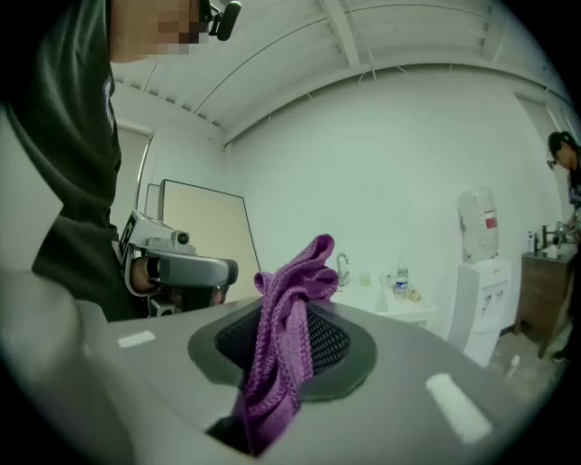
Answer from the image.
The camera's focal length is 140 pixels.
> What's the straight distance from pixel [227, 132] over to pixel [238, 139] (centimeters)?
22.9 centimeters
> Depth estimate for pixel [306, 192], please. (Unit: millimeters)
1253 millimeters
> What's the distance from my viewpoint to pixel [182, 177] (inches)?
49.2 inches
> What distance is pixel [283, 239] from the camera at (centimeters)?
137.4 centimeters
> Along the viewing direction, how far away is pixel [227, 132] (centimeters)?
172.9 centimeters
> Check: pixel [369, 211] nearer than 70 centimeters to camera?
nope
